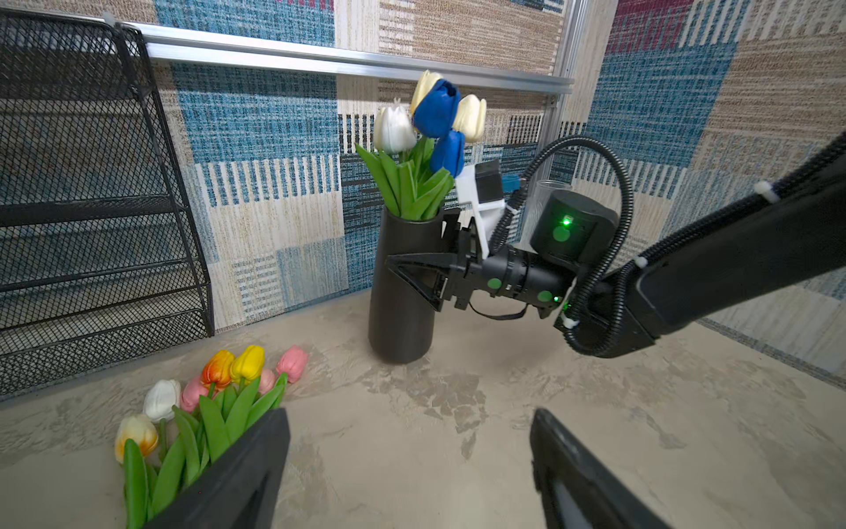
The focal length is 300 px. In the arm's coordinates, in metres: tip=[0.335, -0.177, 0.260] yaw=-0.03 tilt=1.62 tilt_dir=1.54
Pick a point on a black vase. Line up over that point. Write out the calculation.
Black vase: pixel (400, 321)
Going straight down, the gripper lands: below the image
Gap right in the image ≈ -0.002 m
Gap up in the image ≈ 0.267 m
Image right, in the arm's axes = (cos(yaw), sin(yaw)) = (cos(-0.03), sin(-0.03)) = (1.000, -0.030)
Image up, in the arm's axes = (-sin(yaw), cos(yaw)) = (0.030, 1.000)
Move = gap right * image right + gap up * image up = -0.002 * (1.000, -0.030) + 0.267 * (0.030, 1.000) = (0.006, 0.267) m
Goal = tip + move = (0.335, -0.177) + (0.006, 0.267) = (0.341, 0.090) m
Length of the move = sqrt(0.006^2 + 0.267^2) = 0.267 m
Lined up to begin with (within 0.02 m)? 0.267 >= 0.02, so no
